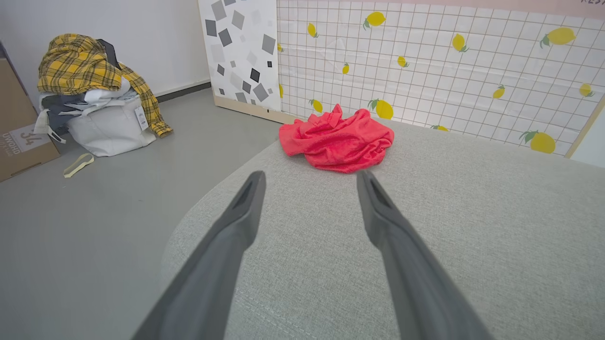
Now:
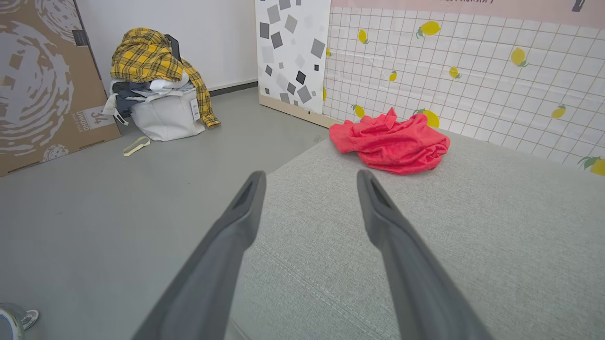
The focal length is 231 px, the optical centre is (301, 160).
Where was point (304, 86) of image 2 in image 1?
[259, 84]
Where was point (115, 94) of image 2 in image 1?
[46, 110]
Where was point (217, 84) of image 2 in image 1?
[167, 88]
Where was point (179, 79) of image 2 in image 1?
[118, 87]
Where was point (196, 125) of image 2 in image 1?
[145, 135]
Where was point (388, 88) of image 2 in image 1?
[342, 81]
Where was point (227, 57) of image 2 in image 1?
[175, 59]
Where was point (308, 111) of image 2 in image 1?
[267, 109]
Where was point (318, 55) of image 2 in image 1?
[270, 52]
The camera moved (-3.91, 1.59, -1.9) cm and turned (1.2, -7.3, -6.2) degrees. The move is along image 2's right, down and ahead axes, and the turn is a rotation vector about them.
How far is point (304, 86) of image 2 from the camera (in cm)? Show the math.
Same point in image 1: (259, 84)
Lens distortion: small
With the camera's turn undone = (259, 84) rotated by (-1.2, 7.3, 6.2) degrees = (297, 88)
Disparity in x = 297 − 304 = -7 px, too small to triangulate
Depth by eye ≈ 134.0 cm
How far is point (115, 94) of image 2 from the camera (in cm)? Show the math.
Same point in image 1: (46, 110)
Lens distortion: too large to triangulate
Depth by eye ≈ 103.1 cm
